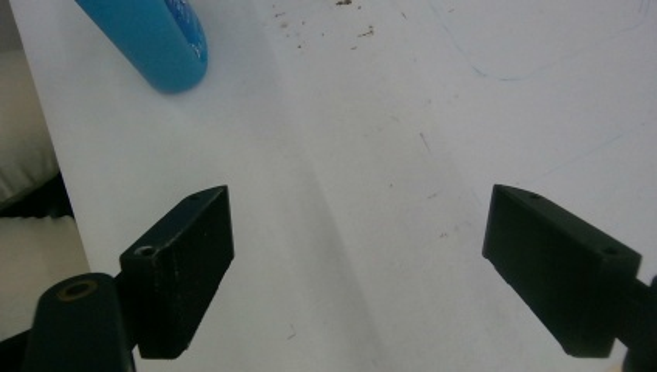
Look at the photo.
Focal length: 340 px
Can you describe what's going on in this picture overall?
A pair of black gripper jaws is held open above a white surface marked with small dark specks and faint blue lines. A blue object with a rounded end pokes in at the top left, and something cream-coloured shows beyond the surface's left edge.
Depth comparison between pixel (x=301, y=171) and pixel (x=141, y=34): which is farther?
pixel (x=301, y=171)
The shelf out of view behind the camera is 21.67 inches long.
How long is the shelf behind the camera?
21.67 inches
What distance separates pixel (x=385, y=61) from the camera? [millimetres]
254 mm
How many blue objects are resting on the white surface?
Just one
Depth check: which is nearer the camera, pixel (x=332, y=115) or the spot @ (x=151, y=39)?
the spot @ (x=151, y=39)
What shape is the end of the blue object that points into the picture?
It is rounded, like the end of a thick tube.
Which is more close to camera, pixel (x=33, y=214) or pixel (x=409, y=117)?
pixel (x=409, y=117)
